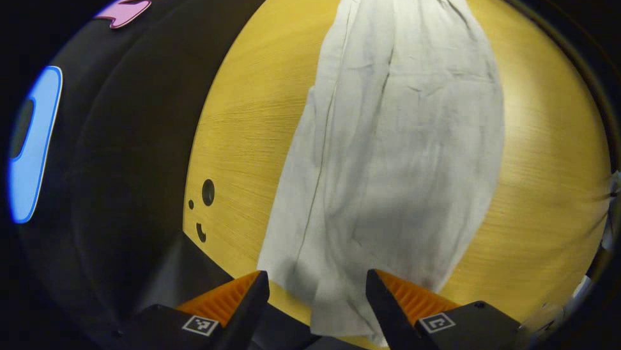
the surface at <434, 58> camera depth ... 0.155m
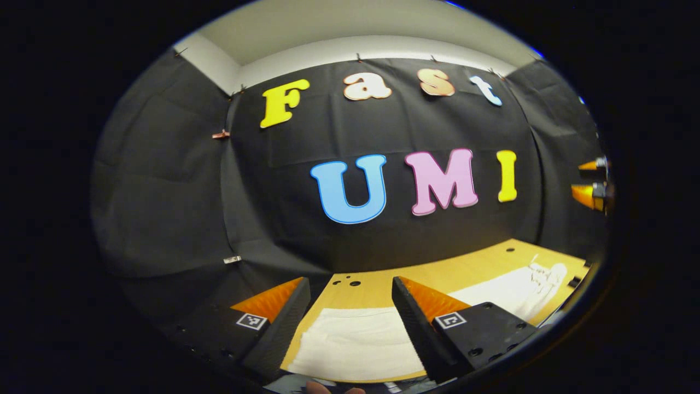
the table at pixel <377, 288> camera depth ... 0.697m
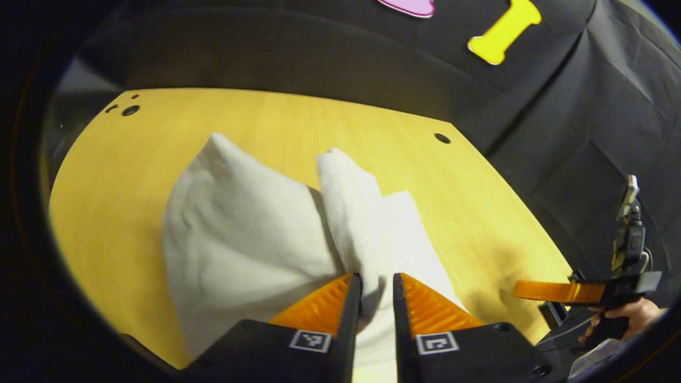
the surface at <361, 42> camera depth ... 0.368m
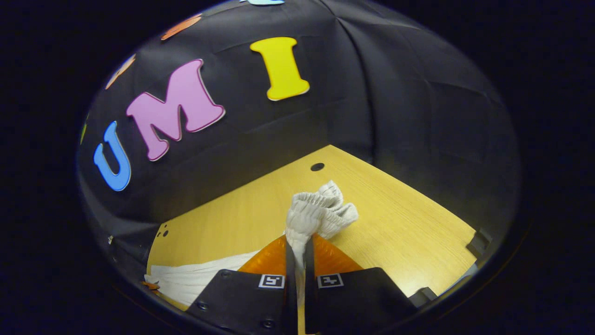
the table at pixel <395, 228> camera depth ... 0.237m
